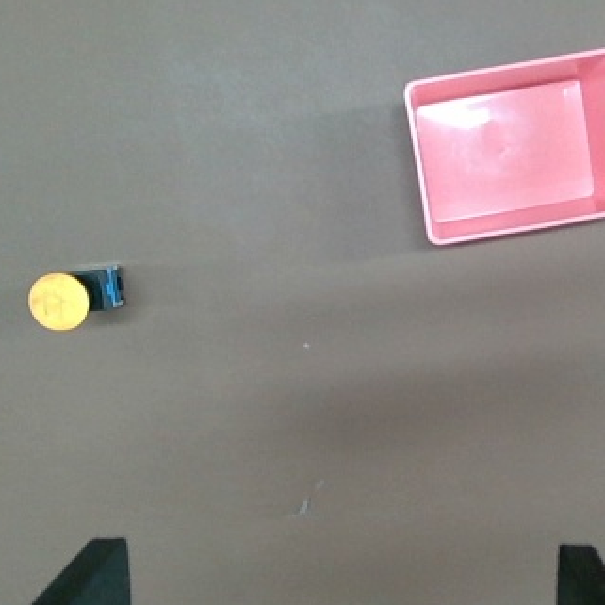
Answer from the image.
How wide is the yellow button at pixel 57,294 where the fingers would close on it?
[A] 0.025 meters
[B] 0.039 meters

B

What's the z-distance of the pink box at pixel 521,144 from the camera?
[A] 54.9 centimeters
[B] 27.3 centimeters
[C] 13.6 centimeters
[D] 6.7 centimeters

A

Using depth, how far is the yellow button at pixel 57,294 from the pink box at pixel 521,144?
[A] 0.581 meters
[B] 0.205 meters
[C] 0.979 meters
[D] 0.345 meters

D

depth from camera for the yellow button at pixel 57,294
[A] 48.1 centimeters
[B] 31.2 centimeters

A

